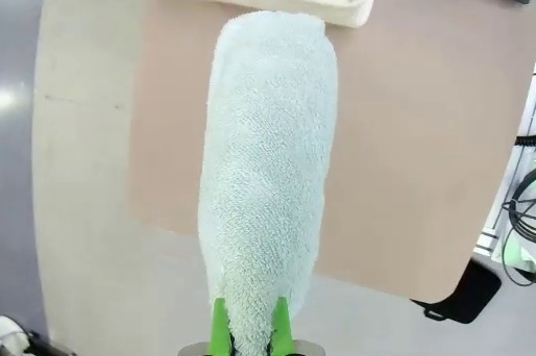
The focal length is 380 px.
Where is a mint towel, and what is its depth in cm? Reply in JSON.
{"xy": [268, 156], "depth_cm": 16.3}
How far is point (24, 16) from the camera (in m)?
1.460
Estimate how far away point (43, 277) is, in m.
2.061
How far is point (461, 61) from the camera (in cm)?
43.5
